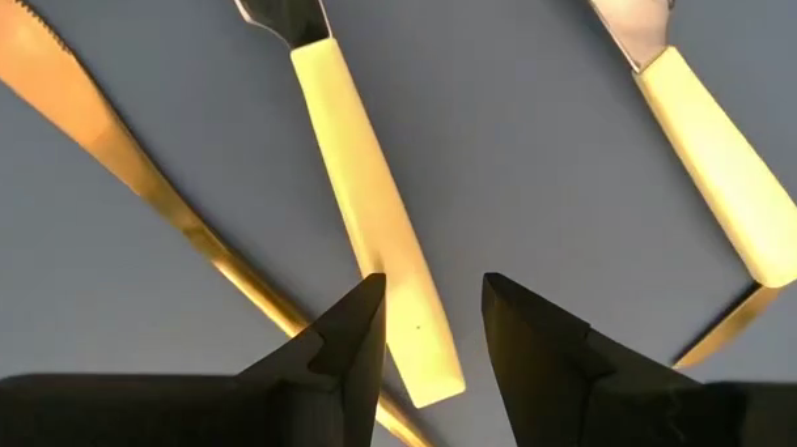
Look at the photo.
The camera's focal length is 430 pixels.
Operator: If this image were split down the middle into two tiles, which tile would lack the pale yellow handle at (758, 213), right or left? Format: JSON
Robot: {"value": "left"}
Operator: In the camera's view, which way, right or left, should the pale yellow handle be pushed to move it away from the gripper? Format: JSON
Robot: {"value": "right"}
